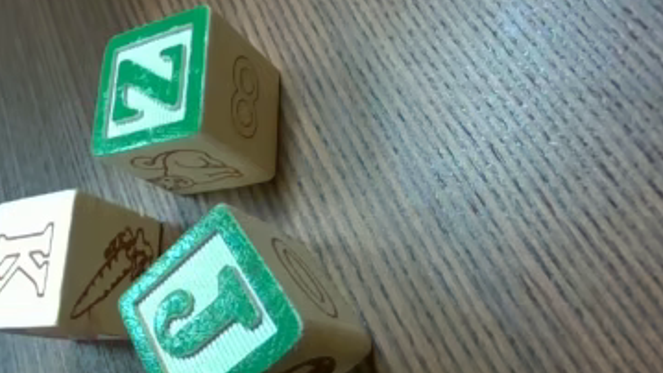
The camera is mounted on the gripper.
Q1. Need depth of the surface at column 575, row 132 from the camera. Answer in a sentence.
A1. The depth is 11.5 centimetres.

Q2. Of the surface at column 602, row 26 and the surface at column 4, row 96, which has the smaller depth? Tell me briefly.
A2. Should be the surface at column 602, row 26.

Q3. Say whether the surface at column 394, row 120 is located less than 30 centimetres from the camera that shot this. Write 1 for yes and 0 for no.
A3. 1

